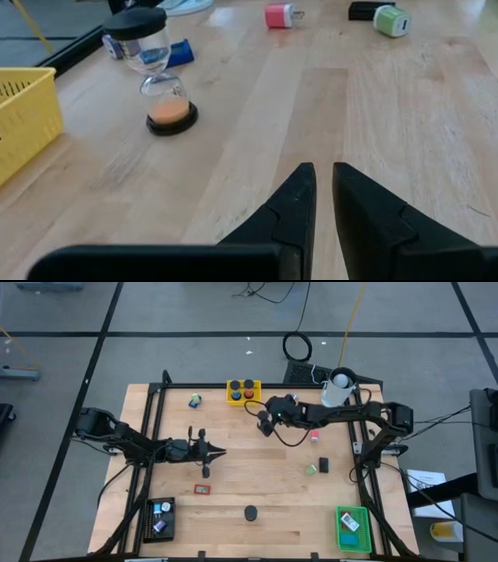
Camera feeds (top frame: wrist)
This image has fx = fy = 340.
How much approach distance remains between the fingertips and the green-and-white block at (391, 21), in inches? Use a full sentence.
Depth-wise, along the approach, the green-and-white block at (391, 21) lies in front of the fingers by 12.4 in.
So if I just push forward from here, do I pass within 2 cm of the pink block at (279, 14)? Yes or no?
no
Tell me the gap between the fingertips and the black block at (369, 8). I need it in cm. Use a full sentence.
Measured at the fingertips, my distance to the black block at (369, 8) is 38.8 cm.
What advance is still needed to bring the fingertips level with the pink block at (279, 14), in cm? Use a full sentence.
Measured along the approach axis, the fingertips are short of the pink block at (279, 14) by 37.4 cm.
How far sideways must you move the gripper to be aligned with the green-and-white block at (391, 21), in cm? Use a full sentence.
The lateral move that lines the hand up with the green-and-white block at (391, 21) is 10.9 cm to the right.
